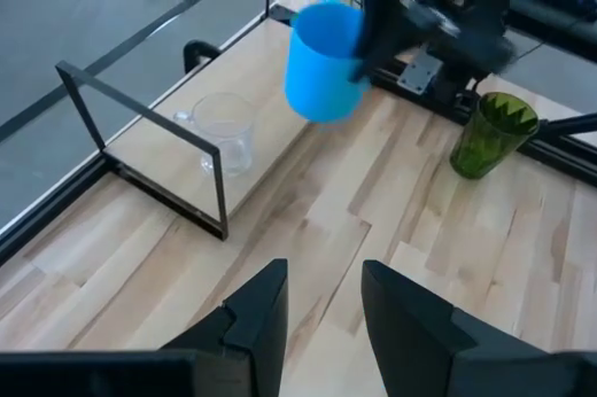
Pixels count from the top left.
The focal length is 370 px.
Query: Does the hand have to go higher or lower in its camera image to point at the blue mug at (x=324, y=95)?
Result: Up.
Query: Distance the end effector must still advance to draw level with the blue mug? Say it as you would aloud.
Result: Twenty-eight centimetres.
